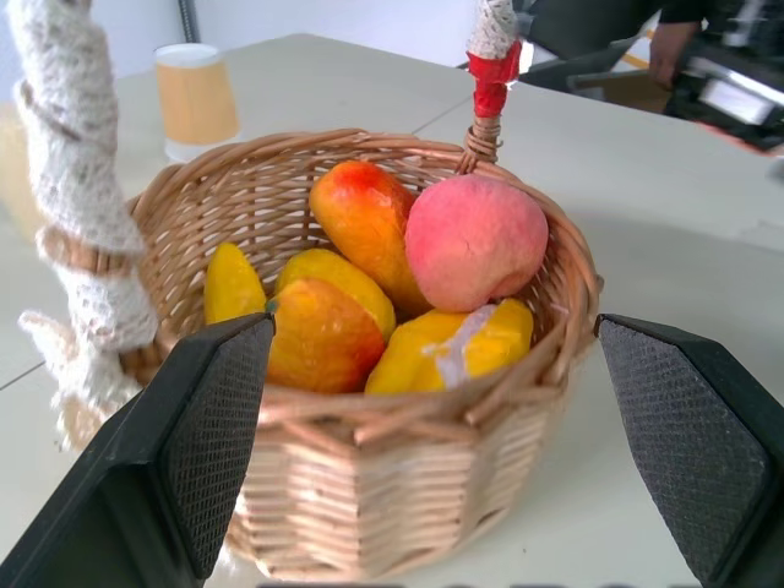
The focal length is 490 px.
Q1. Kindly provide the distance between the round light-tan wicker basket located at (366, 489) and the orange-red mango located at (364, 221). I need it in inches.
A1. 5.7 in

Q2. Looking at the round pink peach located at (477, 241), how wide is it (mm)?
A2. 64 mm

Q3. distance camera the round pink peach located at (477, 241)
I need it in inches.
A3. 8.0 in

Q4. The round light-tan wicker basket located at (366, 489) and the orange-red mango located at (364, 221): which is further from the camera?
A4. the orange-red mango

